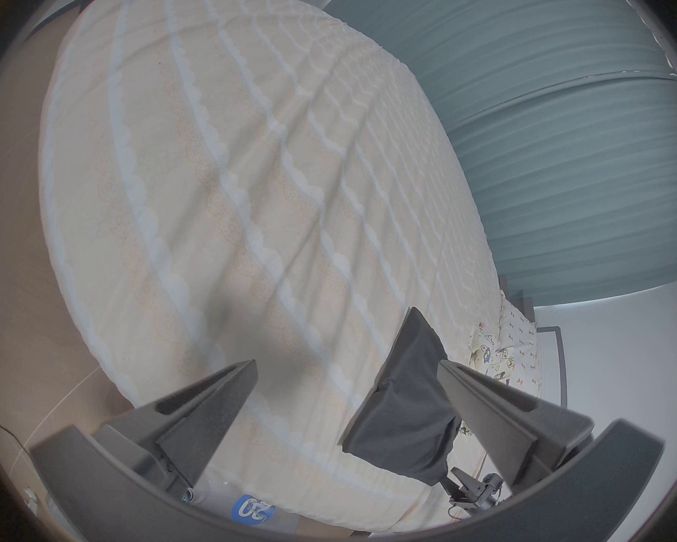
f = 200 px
- I'd like the distance from the camera to the spot at (x=323, y=302).
- Close to 194 mm.
- Seen from the camera, which is farther off, the spot at (x=495, y=137) or the spot at (x=269, y=405)?
- The spot at (x=495, y=137) is deeper.
- Please give distance of the spot at (x=317, y=121) from the spot at (x=495, y=137).
- ~1479 mm
- Is it the spot at (x=356, y=439) or the spot at (x=501, y=169) that's farther from the camera?
- That's the spot at (x=501, y=169).
- Work out how far the spot at (x=482, y=164) is from the camera's viewpoint.
- 1094 mm or so.
